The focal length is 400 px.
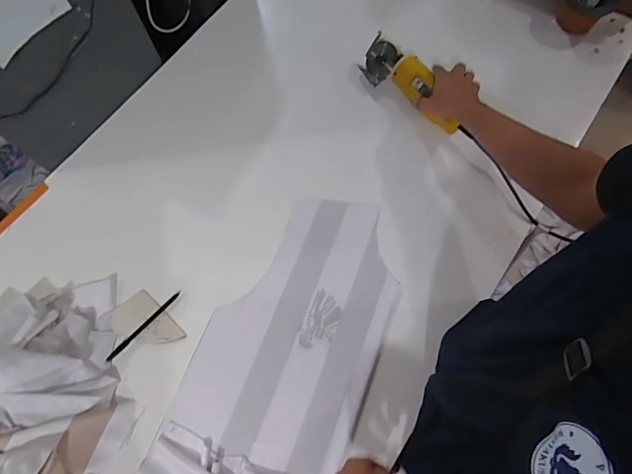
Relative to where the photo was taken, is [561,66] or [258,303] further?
[561,66]

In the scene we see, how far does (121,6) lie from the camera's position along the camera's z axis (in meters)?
0.698

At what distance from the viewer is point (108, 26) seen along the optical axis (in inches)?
27.46

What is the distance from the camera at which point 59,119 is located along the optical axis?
2.304ft

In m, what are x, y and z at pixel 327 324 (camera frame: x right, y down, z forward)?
(0.019, 0.144, 0.660)

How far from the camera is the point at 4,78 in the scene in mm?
591

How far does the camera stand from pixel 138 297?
0.672m

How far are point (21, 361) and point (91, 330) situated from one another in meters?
0.098

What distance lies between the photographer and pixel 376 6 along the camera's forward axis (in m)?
0.911

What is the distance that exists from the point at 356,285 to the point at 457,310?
174mm

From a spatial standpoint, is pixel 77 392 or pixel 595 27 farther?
pixel 595 27

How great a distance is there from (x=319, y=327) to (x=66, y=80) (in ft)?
1.985

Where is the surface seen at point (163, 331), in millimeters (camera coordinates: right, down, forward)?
(-249, 154, 653)

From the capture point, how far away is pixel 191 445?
589mm

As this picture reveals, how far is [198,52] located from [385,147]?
0.461 m

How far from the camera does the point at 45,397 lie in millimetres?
567

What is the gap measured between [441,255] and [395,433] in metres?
0.292

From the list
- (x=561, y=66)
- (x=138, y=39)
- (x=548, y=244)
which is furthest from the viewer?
(x=561, y=66)

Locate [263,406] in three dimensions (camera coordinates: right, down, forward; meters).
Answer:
(-0.082, 0.263, 0.620)

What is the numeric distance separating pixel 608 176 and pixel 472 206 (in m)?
0.263

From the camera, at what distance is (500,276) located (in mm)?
678

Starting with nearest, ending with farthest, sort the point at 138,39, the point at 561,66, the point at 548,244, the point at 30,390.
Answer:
the point at 30,390 < the point at 548,244 < the point at 138,39 < the point at 561,66
